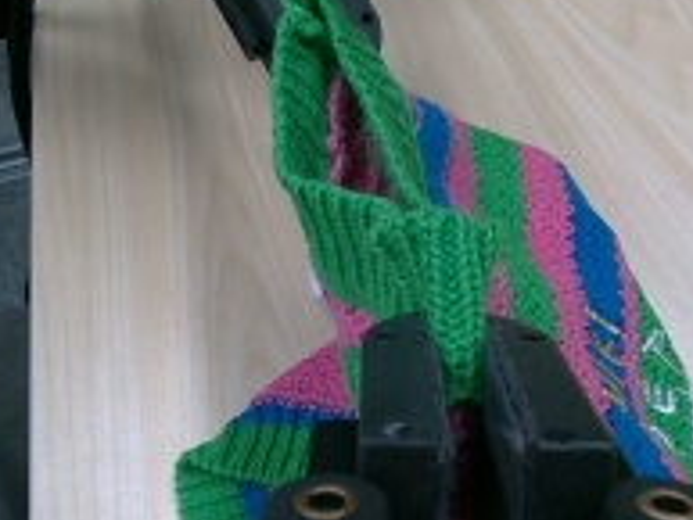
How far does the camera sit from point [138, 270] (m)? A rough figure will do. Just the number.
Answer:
0.26
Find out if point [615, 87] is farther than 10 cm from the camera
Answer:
yes
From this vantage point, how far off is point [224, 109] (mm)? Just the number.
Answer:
314
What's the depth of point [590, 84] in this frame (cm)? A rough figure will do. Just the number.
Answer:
30
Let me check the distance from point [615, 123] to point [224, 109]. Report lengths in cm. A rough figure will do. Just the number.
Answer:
15
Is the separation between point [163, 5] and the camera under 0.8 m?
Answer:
yes
